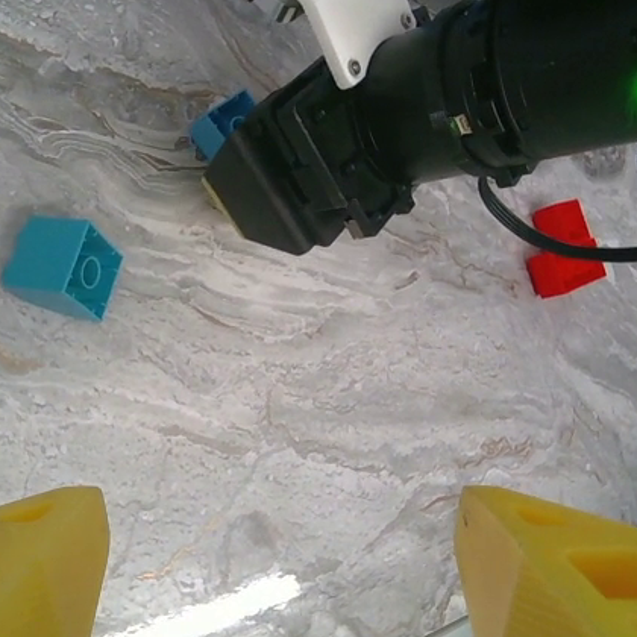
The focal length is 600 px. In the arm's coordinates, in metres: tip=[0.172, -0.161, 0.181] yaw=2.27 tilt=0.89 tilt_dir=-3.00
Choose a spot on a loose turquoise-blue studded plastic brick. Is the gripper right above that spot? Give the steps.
Loose turquoise-blue studded plastic brick: pixel (62, 267)
Where the gripper would land: (44, 484)
Error right in the picture ~ -0.008 m (measured parallel to the ground, though from here the point appears right of the landing spot)
Error up in the picture ~ 0.080 m
Picture right, in the arm's axes = (cos(yaw), sin(yaw)) = (cos(2.27), sin(2.27)) = (-0.644, 0.765)
Picture up, in the arm's axes = (-sin(yaw), cos(yaw)) = (-0.765, -0.644)
Move = error right * picture right + error up * picture up = -0.008 * (-0.644, 0.765) + 0.080 * (-0.765, -0.644) = (-0.056, -0.058) m
Target = tip + move = (0.172, -0.161) + (-0.056, -0.058) = (0.116, -0.219) m
Distance to move = sqrt((-0.056)**2 + (-0.058)**2) = 0.081 m
Lined up (within 0.02 m)? 0.081 >= 0.02, so no
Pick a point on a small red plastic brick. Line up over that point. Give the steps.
Small red plastic brick: pixel (564, 278)
Where the gripper would land: (44, 484)
Error right in the picture ~ 0.338 m
Error up in the picture ~ 0.134 m
Picture right, in the arm's axes = (cos(yaw), sin(yaw)) = (cos(2.27), sin(2.27)) = (-0.644, 0.765)
Picture up, in the arm's axes = (-sin(yaw), cos(yaw)) = (-0.765, -0.644)
Move = error right * picture right + error up * picture up = 0.338 * (-0.644, 0.765) + 0.134 * (-0.765, -0.644) = (-0.320, 0.172) m
Target = tip + move = (0.172, -0.161) + (-0.320, 0.172) = (-0.148, 0.011) m
Distance to move = sqrt((-0.320)**2 + 0.172**2) = 0.363 m
Lined up to begin with (within 0.02 m)? 0.363 >= 0.02, so no
